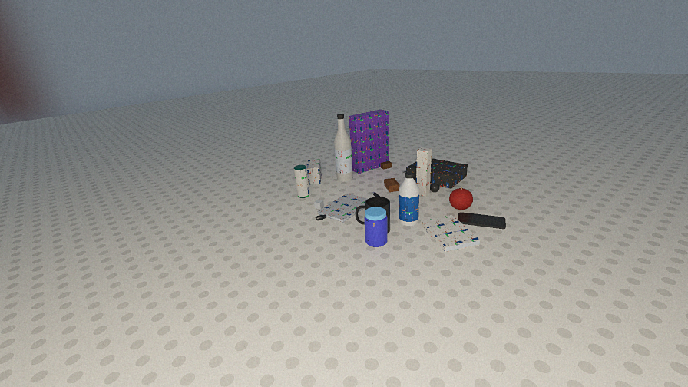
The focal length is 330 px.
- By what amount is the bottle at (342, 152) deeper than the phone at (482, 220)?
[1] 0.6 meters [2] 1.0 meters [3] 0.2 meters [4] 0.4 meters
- 4
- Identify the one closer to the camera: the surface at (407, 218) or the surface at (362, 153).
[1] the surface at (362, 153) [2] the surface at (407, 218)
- 2
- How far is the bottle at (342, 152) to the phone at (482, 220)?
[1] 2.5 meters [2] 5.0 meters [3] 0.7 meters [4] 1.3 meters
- 3
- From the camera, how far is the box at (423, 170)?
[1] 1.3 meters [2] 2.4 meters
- 1
